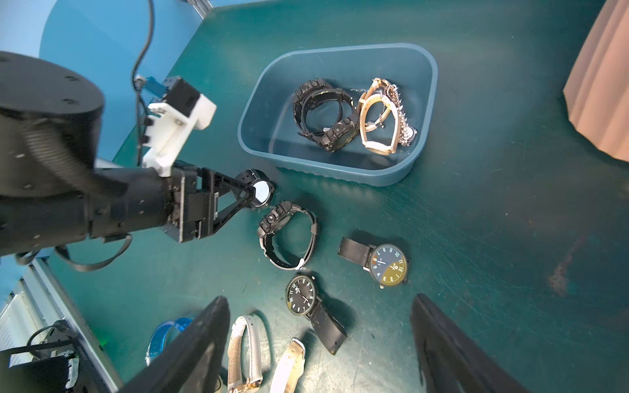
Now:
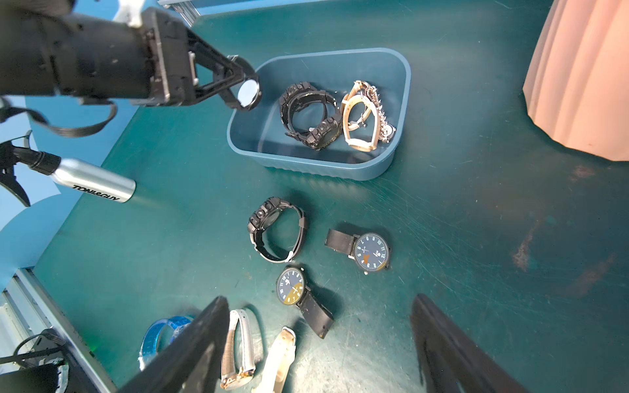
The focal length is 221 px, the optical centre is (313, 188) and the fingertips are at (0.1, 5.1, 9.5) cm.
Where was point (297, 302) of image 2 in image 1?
[307, 313]
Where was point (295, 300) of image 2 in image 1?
[305, 311]
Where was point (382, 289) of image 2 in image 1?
[399, 305]
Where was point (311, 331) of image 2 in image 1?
[321, 343]
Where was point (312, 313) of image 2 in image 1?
[323, 327]
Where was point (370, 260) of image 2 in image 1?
[386, 273]
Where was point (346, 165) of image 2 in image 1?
[363, 171]
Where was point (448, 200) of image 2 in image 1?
[475, 211]
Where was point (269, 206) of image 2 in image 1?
[280, 210]
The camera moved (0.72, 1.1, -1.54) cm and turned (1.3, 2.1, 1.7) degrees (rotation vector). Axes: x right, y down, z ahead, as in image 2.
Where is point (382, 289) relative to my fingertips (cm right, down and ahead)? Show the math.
Same point in image 1: (399, 305)
Lens distortion: small
Corrected for the turn = (399, 305) rotated by (-1.3, -2.1, -1.7) degrees = (394, 307)
Disparity in y = 307 - 289 = 18 px
Pixels from centre = 307 - 188 = 119 px
Depth = (focal length * move down - pixels from centre * move ahead) / disparity = (221 * 1.1 - 119 * (-1.54)) / 18 = (243.1 - (-183.26)) / 18 = 426.36 / 18 = 23.7 cm
Right of the camera: about 7.4 cm
Down from the camera: about 10.1 cm
Offset = (right, down, depth) - fingertips = (7.4, 10.1, 23.7) - (0.1, 5.1, 9.5) = (7.3, 5.0, 14.2) cm
Would the fingertips close on that exact spot? no
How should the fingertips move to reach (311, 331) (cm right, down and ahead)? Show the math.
Same point in image 1: (321, 343)
Lens distortion: small
Corrected for the turn = (321, 343) rotated by (-1.3, -2.1, -1.7) degrees = (318, 350)
Disparity in y = 350 - 331 = 19 px
Pixels from centre = 350 - 188 = 162 px
Depth = (focal length * move down - pixels from centre * move ahead) / disparity = (221 * 1.1 - 162 * (-1.54)) / 19 = (243.1 - (-249.48)) / 19 = 492.58 / 19 = 25.9 cm
Right of the camera: about -0.2 cm
Down from the camera: about 15.6 cm
Offset = (right, down, depth) - fingertips = (-0.2, 15.6, 25.9) - (0.1, 5.1, 9.5) = (-0.3, 10.5, 16.4) cm
Would the fingertips close on that exact spot? no
